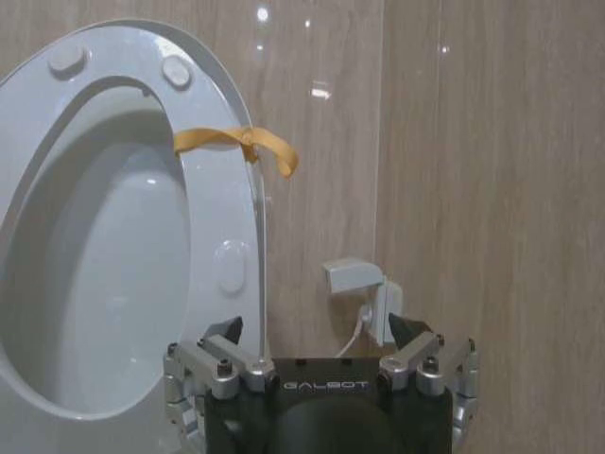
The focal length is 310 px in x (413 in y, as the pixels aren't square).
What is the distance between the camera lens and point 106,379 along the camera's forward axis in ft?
1.252

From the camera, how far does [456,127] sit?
554 millimetres

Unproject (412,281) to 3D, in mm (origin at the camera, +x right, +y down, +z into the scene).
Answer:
(223, 81, 635)

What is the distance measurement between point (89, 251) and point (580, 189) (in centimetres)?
59.8

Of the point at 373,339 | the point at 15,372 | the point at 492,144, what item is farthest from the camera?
the point at 373,339

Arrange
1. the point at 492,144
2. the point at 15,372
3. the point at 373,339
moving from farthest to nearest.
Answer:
the point at 373,339
the point at 492,144
the point at 15,372

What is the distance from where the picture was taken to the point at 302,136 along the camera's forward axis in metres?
0.755

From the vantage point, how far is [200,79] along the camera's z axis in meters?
0.395

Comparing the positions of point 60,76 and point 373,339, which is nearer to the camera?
point 60,76

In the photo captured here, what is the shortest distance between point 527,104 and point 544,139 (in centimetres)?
4.8

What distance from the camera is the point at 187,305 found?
33.2 cm

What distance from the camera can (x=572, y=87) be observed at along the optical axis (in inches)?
13.65

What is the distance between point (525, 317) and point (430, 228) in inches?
8.55

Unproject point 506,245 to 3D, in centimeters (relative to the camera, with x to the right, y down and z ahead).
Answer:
(28.9, 1.8, 43.8)

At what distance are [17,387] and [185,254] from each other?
0.196 m

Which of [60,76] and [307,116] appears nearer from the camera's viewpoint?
[60,76]

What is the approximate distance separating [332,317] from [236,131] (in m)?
0.481

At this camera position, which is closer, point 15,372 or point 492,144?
point 15,372

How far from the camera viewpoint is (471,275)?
19.55 inches

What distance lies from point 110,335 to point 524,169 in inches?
22.57

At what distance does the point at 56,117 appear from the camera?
36.2cm

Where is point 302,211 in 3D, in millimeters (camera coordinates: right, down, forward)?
(-5, -33, 747)

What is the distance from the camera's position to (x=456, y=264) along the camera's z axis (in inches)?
20.66
